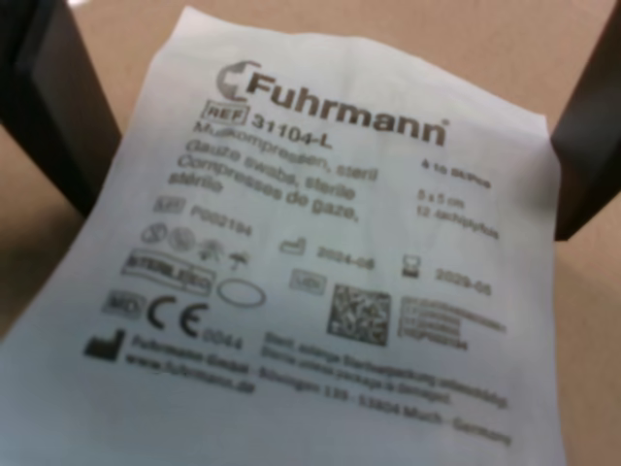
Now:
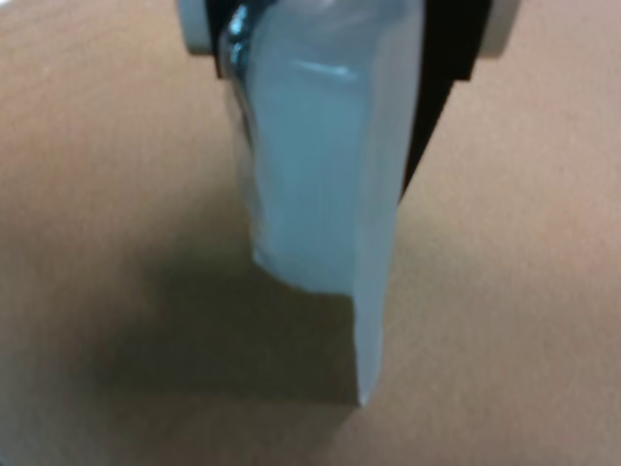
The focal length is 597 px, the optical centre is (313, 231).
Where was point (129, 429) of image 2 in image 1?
out of view
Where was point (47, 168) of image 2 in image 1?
out of view
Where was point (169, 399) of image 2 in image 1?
out of view
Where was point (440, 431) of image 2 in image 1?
out of view
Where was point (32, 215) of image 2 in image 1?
out of view
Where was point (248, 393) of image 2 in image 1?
out of view
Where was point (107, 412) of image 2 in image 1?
out of view
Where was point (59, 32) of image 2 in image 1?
out of view
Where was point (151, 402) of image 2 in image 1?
out of view
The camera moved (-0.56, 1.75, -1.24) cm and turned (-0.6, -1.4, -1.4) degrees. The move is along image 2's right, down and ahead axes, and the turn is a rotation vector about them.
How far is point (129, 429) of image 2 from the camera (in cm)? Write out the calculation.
Same point in image 1: out of view, so can't triangulate
Depth by eye: about 9.5 cm
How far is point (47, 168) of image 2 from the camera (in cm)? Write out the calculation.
Same point in image 1: out of view, so can't triangulate
Depth by eye: about 12.0 cm
